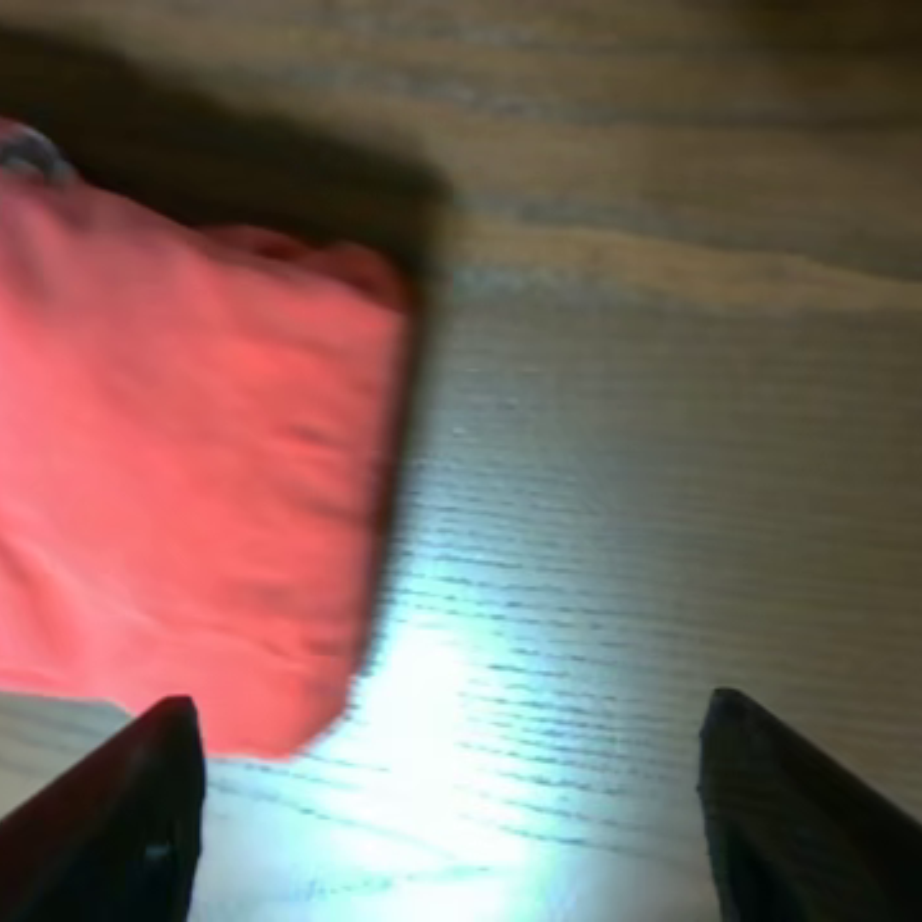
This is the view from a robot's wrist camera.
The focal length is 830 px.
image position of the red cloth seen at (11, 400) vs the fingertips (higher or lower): Higher.
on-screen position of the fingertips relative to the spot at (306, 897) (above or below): Above.
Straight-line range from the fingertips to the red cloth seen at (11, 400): 15.9 cm.
